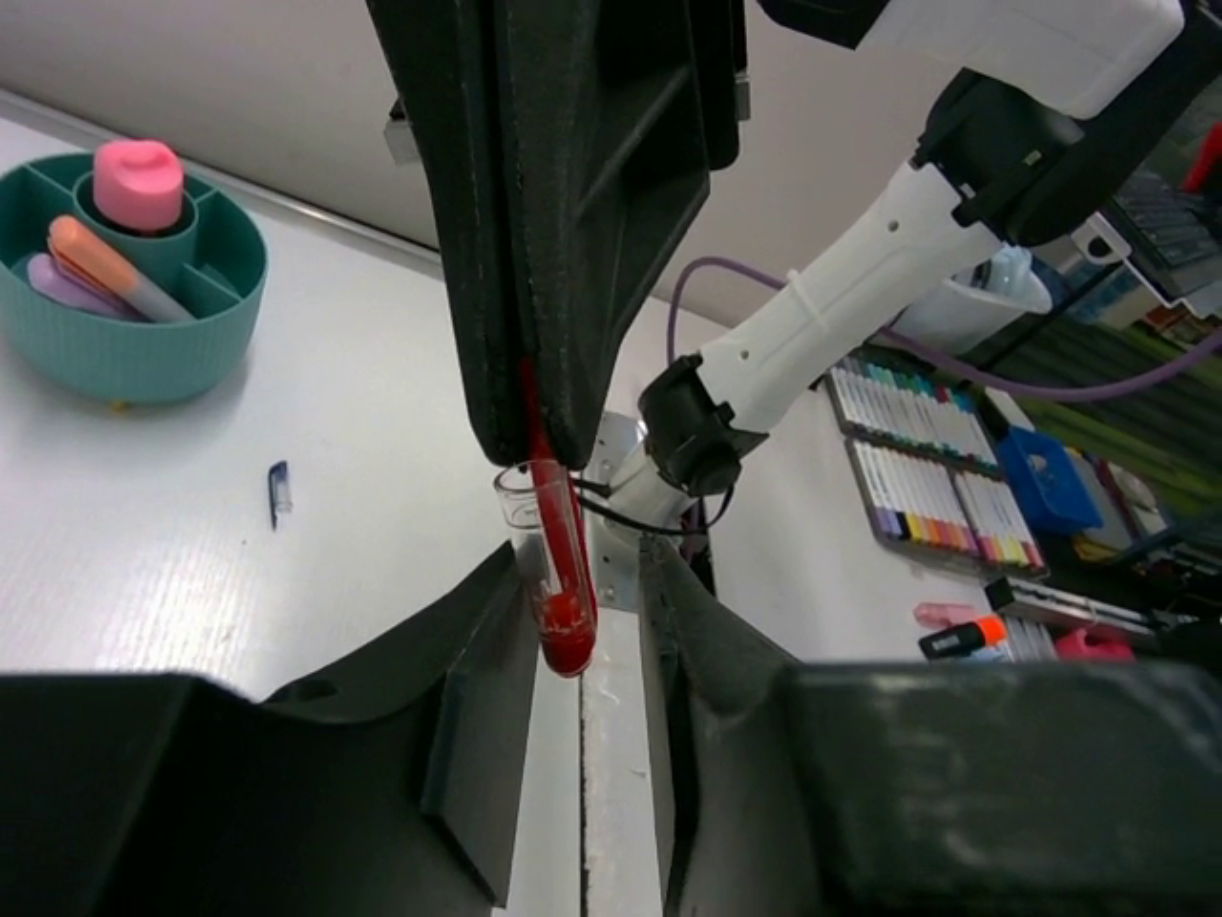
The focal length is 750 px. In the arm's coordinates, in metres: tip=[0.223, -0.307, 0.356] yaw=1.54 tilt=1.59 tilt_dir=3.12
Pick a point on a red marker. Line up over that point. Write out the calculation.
Red marker: pixel (562, 621)
Spot straight below the gripper: (326, 898)
Offset right in the image ≈ -0.009 m (as if seen from straight overhead; perspective puts the point's pixel right of the landing spot)
Offset up in the image ≈ -0.024 m (as if seen from straight overhead; perspective puts the point's pixel above the landing spot)
Image right, in the arm's axes = (cos(yaw), sin(yaw)) = (cos(1.54), sin(1.54)) = (0.031, 1.000)
Image up, in the arm's axes = (-sin(yaw), cos(yaw)) = (-1.000, 0.031)
Move = offset right × image right + offset up × image up = -0.009 × (0.031, 1.000) + (-0.024) × (-1.000, 0.031) = (0.024, -0.010) m
New position = tip + move = (0.223, -0.307) + (0.024, -0.010) = (0.247, -0.317) m
Length of the move = √(0.024² + (-0.010)²) = 0.026 m
Already lined up (within 0.02 m)? 0.026 ≥ 0.02, so no
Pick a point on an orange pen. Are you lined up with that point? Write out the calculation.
Orange pen: pixel (117, 266)
Spot straight below the gripper: (326, 898)
Offset right in the image ≈ -0.195 m
Offset up in the image ≈ 0.266 m
Image right, in the arm's axes = (cos(yaw), sin(yaw)) = (cos(1.54), sin(1.54)) = (0.031, 1.000)
Image up, in the arm's axes = (-sin(yaw), cos(yaw)) = (-1.000, 0.031)
Move = offset right × image right + offset up × image up = -0.195 × (0.031, 1.000) + 0.266 × (-1.000, 0.031) = (-0.272, -0.187) m
New position = tip + move = (0.223, -0.307) + (-0.272, -0.187) = (-0.049, -0.494) m
Length of the move = √((-0.272)² + (-0.187)²) = 0.330 m
Lined up (within 0.02 m)? 0.330 ≥ 0.02, so no
